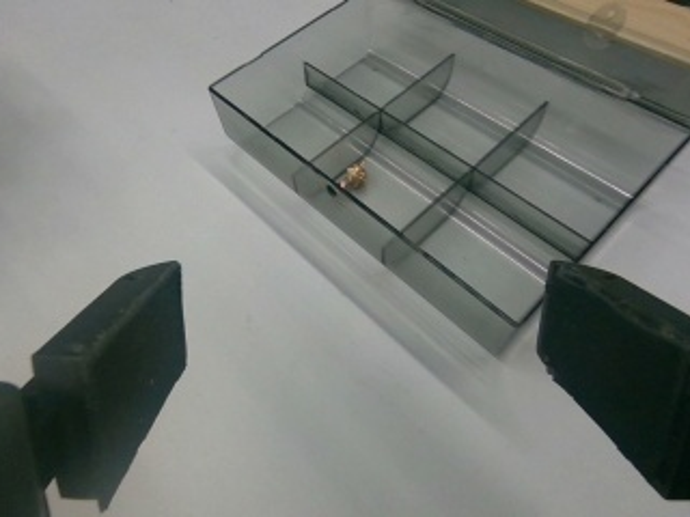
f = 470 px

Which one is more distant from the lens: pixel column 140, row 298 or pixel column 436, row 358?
Pixel column 436, row 358
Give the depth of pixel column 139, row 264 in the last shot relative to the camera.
22.9 cm
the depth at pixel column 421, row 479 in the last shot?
17.5 cm
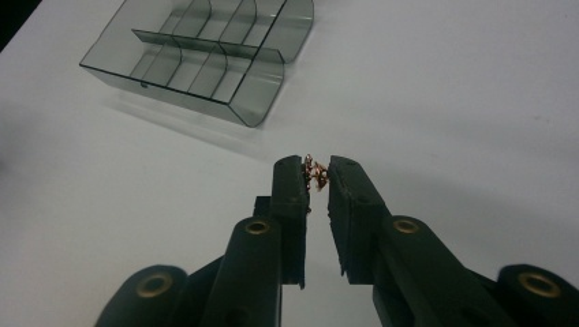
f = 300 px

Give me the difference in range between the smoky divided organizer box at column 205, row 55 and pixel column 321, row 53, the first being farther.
4.3 cm
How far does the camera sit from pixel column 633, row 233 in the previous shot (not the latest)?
22.4 cm
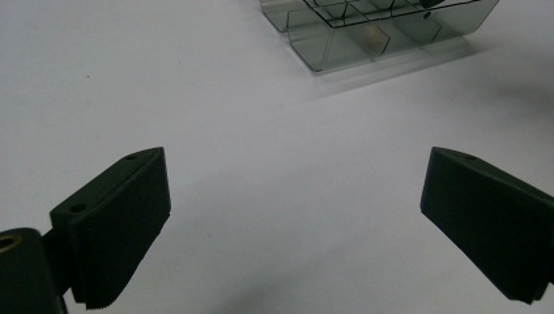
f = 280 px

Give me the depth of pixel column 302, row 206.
16.1 cm
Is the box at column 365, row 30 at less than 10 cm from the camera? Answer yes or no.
No
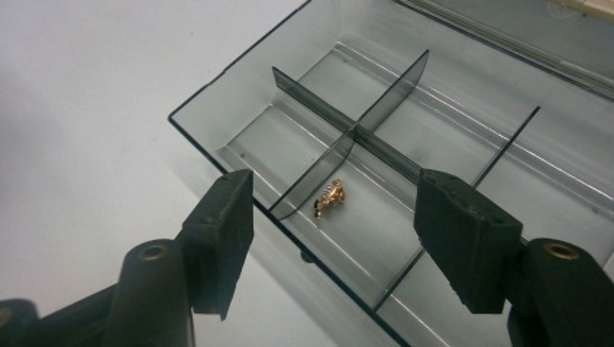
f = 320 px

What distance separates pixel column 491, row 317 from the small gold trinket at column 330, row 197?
8.5 cm
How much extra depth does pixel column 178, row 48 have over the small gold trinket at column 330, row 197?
7.2 cm
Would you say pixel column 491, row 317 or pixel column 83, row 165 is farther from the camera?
Pixel column 83, row 165
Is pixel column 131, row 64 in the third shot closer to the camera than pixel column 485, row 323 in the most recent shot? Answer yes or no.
No
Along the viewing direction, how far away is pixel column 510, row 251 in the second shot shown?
14.9 cm
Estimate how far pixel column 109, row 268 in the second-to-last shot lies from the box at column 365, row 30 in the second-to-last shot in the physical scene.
20.9 cm
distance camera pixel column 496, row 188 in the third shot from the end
16.1 cm
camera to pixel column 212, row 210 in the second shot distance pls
21.6 cm
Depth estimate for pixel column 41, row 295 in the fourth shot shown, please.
16.3 cm
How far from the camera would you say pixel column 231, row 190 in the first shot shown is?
25.0 cm
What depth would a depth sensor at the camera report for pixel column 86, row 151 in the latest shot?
19.9 cm
